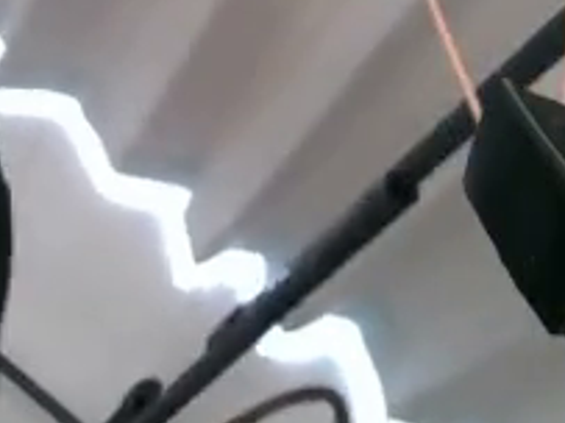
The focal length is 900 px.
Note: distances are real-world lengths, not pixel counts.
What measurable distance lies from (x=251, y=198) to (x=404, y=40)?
0.361 m

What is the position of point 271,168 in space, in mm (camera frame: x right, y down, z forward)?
(-22, -63, 1332)

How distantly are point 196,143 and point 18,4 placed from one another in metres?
0.371

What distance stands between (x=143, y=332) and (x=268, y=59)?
0.434 m

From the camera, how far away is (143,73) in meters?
1.352

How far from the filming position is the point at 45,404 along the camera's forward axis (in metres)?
1.202

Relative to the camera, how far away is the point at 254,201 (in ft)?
4.544

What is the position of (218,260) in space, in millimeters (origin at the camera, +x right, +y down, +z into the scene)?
(-106, 76, 1443)

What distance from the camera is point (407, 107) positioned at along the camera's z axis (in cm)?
120.6

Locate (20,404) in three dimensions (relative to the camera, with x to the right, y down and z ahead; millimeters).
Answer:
(-350, 262, 1183)

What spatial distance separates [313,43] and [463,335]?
1.596 feet

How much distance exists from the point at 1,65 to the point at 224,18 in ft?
1.435

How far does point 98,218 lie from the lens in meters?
1.378

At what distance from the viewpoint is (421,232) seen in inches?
51.51

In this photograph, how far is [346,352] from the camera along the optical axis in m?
1.480

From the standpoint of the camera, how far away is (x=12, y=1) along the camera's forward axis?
139.6 cm

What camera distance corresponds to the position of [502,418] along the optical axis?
1467mm

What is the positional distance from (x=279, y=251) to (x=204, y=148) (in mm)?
200
